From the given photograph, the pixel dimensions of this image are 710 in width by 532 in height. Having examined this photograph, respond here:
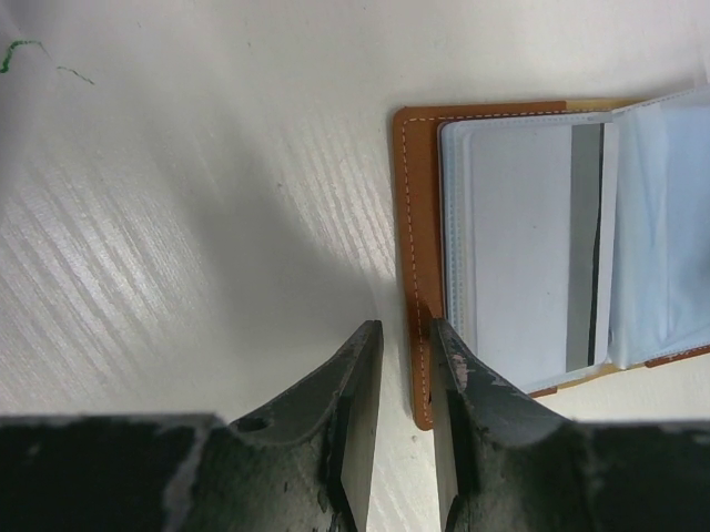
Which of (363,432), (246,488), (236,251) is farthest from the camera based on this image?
(236,251)

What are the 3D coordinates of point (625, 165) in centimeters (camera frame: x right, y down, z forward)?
(8.8, -3.3, 14.7)

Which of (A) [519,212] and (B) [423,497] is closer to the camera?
(A) [519,212]

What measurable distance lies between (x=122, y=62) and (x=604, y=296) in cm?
15.7

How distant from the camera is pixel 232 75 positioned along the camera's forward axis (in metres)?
0.121

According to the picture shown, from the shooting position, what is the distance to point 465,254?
142mm

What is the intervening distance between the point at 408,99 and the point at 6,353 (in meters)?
0.120

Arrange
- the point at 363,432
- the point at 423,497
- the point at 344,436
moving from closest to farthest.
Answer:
the point at 344,436, the point at 363,432, the point at 423,497

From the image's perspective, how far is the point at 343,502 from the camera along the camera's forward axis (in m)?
0.080

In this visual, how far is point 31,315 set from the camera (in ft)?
0.406

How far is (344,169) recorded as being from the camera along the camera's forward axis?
0.437 ft

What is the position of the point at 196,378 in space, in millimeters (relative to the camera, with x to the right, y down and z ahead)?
(-43, 31, 137)

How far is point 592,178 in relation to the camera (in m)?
0.146

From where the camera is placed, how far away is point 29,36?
0.110 metres

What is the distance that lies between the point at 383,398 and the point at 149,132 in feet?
0.330

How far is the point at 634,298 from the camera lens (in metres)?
0.159

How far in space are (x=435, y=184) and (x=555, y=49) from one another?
0.057m

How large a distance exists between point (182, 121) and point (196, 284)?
1.62 inches

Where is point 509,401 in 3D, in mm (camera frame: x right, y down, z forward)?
(27, 23, 80)

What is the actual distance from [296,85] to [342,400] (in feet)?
0.268

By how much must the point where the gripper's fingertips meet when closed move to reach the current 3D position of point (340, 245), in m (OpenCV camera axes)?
(-0.019, -0.025, -0.010)

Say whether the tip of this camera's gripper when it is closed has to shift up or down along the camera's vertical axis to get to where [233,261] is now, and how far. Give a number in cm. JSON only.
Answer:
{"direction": "up", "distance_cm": 2.0}

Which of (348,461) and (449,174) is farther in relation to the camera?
(449,174)

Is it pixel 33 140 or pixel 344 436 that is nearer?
pixel 344 436

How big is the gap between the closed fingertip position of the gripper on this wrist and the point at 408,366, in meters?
0.014

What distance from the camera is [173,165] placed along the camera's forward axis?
12.3 cm

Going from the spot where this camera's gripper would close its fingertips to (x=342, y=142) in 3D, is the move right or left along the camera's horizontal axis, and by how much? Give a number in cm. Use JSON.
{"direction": "left", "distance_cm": 1.8}
